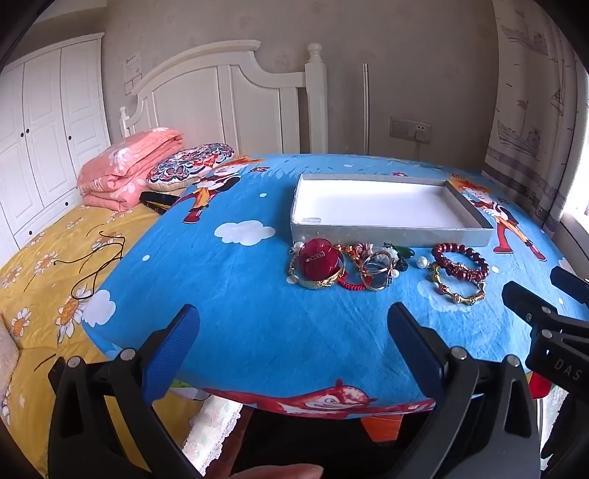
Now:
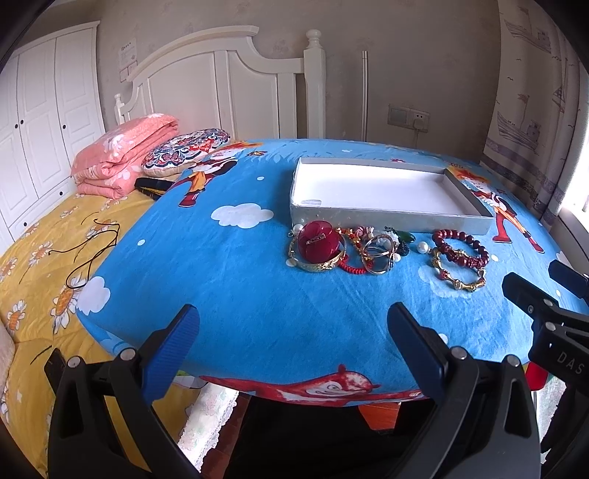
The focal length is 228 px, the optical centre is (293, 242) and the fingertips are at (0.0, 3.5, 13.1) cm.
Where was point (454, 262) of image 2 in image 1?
[454, 276]
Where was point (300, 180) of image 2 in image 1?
[301, 197]
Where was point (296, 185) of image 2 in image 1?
[297, 202]
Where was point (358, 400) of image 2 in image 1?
[358, 413]
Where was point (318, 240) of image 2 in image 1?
[318, 258]
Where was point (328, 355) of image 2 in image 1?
[326, 370]
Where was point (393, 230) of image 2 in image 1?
[393, 246]
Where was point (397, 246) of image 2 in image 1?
[396, 262]
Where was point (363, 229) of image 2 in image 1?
[363, 246]
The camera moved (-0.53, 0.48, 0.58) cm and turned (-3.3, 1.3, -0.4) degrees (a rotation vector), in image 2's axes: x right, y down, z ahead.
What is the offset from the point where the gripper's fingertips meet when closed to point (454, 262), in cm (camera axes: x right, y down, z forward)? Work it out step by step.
In image 1: (454, 276)
Lens distortion: too large to triangulate
Estimated depth ≈ 20.5 cm
Right of the camera ≈ 17.8 cm
Down from the camera ≈ 2.2 cm
Offset = (right, down, depth) - fingertips = (17.8, 2.2, 20.5) - (0.0, 3.5, 13.1) = (17.8, -1.3, 7.4) cm
Would the fingertips close on that exact spot? no
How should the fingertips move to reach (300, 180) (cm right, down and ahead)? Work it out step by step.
In image 1: (301, 197)
Lens distortion: small
Corrected for the turn = (301, 197) rotated by (3.3, -1.3, 0.4) degrees = (296, 183)
Disparity in x = 296 - 300 = -4 px, too small to triangulate
Estimated depth ≈ 36.0 cm
Right of the camera ≈ 1.1 cm
Down from the camera ≈ -10.1 cm
Offset = (right, down, depth) - fingertips = (1.1, -10.1, 36.0) - (0.0, 3.5, 13.1) = (1.1, -13.6, 22.9) cm
Would the fingertips close on that exact spot? no
